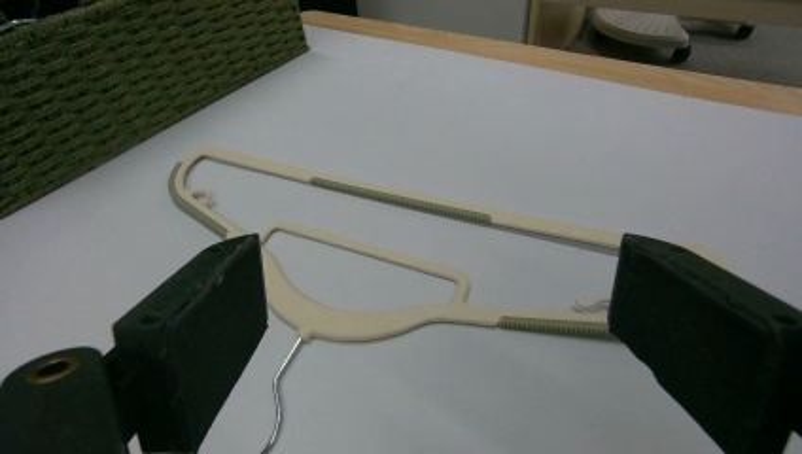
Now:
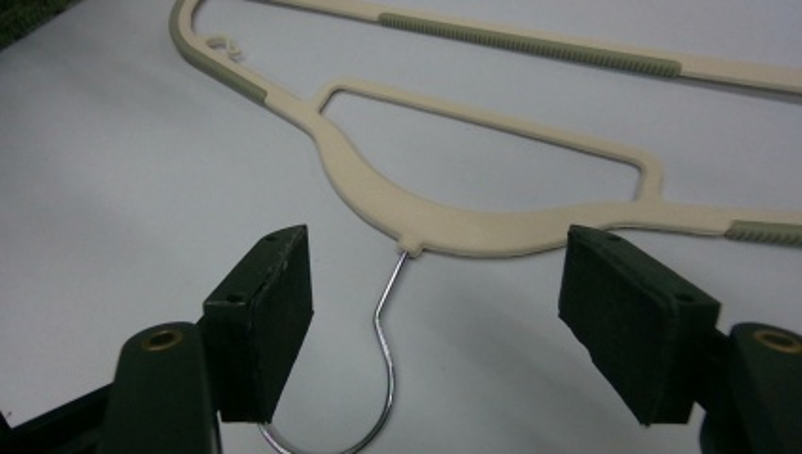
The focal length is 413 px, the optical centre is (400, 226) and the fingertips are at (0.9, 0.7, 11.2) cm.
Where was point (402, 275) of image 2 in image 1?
[297, 353]
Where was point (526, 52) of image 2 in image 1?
[401, 205]
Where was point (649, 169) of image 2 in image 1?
[461, 283]
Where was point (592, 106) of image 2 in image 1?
[436, 243]
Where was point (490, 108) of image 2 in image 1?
[372, 243]
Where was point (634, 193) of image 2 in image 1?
[450, 299]
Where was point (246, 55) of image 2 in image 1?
[219, 204]
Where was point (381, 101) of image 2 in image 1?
[303, 237]
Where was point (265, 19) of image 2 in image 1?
[235, 179]
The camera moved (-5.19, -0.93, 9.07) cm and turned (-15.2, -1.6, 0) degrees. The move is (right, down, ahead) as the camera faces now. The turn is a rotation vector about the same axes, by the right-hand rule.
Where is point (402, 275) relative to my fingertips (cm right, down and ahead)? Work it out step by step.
Same point in image 1: (297, 353)
Lens distortion: small
Corrected for the turn = (297, 353) rotated by (15.2, 1.6, 0) degrees = (313, 239)
Shift in x = 313 - 402 = -89 px
Pixels from centre = 313 - 400 = -87 px
Depth = (focal length * move right - pixels from centre * move ahead) / shift = (413 * (-5.19) - (-87) * 9.07) / (-89) = (-2143.47 - (-789.09)) / (-89) = -1354.38 / (-89) = 15.2 cm
Right of the camera = (x - centre x) * depth / focal length = (402 - 400) * 15.2 / 413 = 0.1 cm
Down from the camera = (y - centre y) * depth / focal length = (275 - 226) * 15.2 / 413 = 1.8 cm
From the fingertips = (right, down, depth) - fingertips = (0.1, 1.8, 15.2) - (0.9, 0.7, 11.2) = (-0.8, 1.1, 4.0) cm
Would the fingertips close on that exact spot? no
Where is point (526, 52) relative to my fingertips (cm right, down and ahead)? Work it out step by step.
Same point in image 1: (401, 205)
Lens distortion: small
Corrected for the turn = (401, 205) rotated by (15.2, 1.6, 0) degrees = (413, 91)
Shift in x = 413 - 526 = -113 px
Pixels from centre = 413 - 400 = 13 px
Depth = (focal length * move right - pixels from centre * move ahead) / shift = (413 * (-5.19) - 13 * 9.07) / (-113) = (-2143.47 - 117.91) / (-113) = -2261.38 / (-113) = 20.0 cm
Right of the camera = (x - centre x) * depth / focal length = (526 - 400) * 20.0 / 413 = 6.1 cm
Down from the camera = (y - centre y) * depth / focal length = (52 - 226) * 20.0 / 413 = -8.4 cm
From the fingertips = (right, down, depth) - fingertips = (6.1, -8.4, 20.0) - (0.9, 0.7, 11.2) = (5.2, -9.1, 8.8) cm
Would the fingertips close on that exact spot? no
